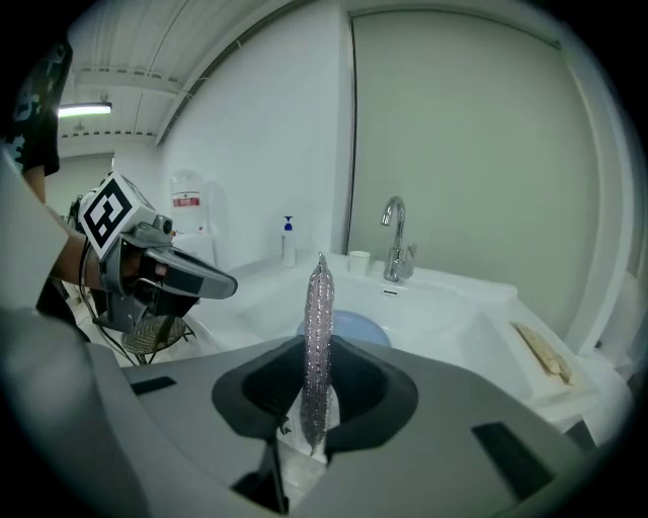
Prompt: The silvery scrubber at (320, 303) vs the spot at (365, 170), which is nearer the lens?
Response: The silvery scrubber at (320, 303).

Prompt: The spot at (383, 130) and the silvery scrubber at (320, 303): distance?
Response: 80.7 cm.

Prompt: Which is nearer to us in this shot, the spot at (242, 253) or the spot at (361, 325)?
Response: The spot at (361, 325).

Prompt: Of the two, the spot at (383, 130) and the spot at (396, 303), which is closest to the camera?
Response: The spot at (396, 303).

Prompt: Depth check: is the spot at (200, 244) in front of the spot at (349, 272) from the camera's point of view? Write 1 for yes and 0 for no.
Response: 0

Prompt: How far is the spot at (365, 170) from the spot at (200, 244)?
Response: 117.5 cm.

